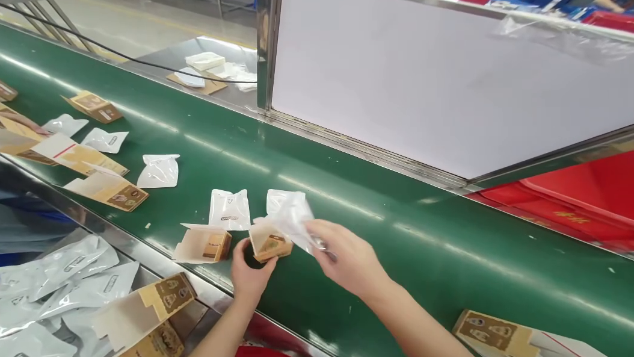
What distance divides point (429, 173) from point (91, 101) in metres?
1.17

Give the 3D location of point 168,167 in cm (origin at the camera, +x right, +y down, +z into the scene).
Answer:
(-43.5, -4.3, 48.1)

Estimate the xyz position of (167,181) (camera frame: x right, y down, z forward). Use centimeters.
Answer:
(-41.7, 1.5, 46.1)

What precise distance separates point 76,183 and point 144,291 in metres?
0.32

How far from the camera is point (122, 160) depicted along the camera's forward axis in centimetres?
48.1

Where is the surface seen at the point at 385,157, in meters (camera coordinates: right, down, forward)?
(0.228, -0.097, 0.726)

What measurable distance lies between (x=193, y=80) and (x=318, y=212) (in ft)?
2.74

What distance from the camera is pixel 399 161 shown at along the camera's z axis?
729mm

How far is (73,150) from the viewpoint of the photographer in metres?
0.30

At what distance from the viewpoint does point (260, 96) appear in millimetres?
627

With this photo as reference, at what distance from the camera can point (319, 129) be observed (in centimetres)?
73.1

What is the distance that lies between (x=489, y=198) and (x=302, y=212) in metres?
0.75

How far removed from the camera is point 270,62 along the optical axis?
1.648 feet

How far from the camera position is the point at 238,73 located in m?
0.83

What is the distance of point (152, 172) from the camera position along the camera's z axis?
462mm

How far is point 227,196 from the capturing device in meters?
0.48

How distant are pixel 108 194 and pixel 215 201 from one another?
8.92 inches
